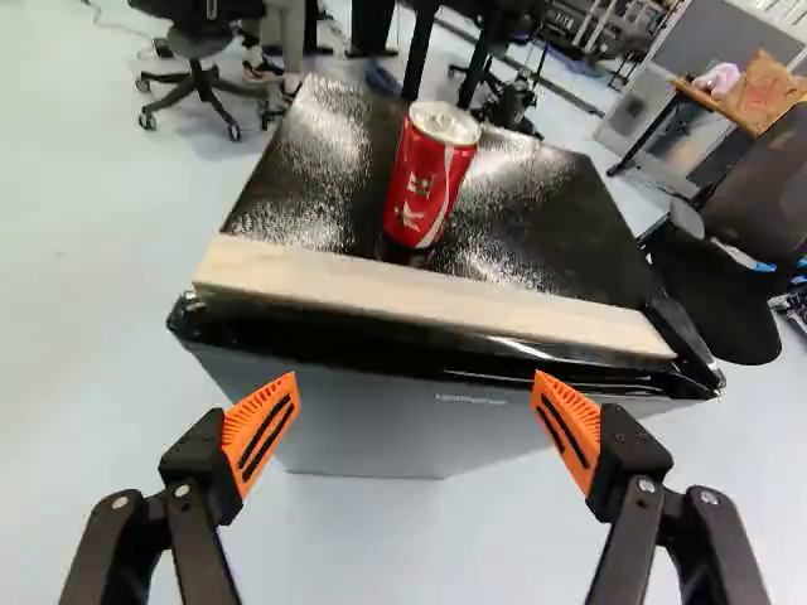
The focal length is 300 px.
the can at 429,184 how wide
56 millimetres
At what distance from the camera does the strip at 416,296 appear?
248 millimetres
